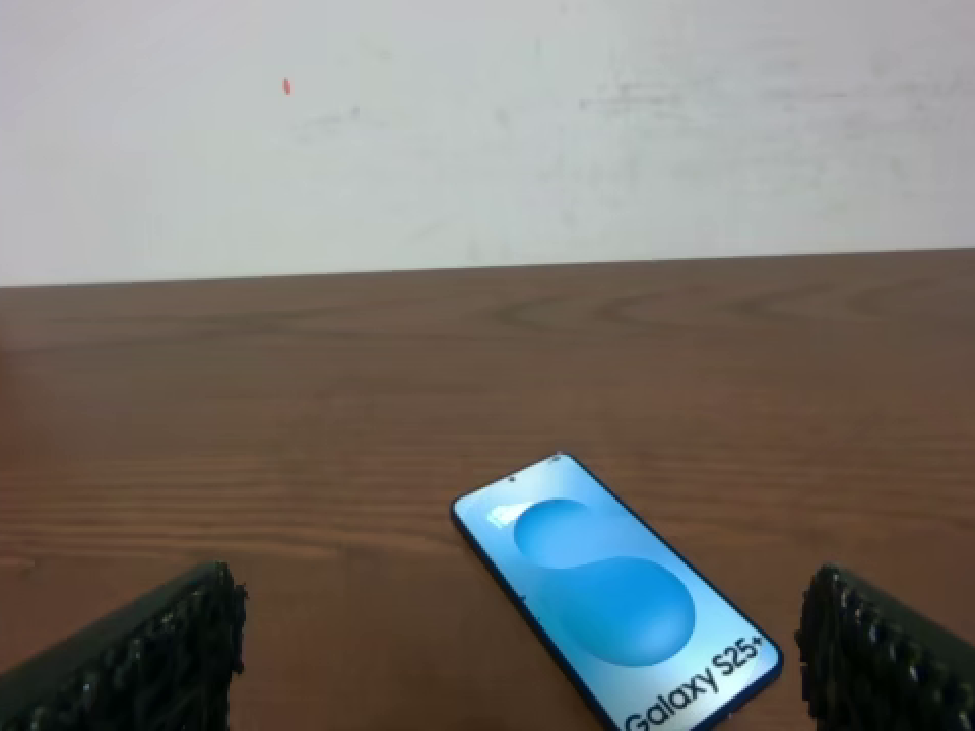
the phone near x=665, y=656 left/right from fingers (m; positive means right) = 0.06
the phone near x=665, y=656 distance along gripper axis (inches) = 4
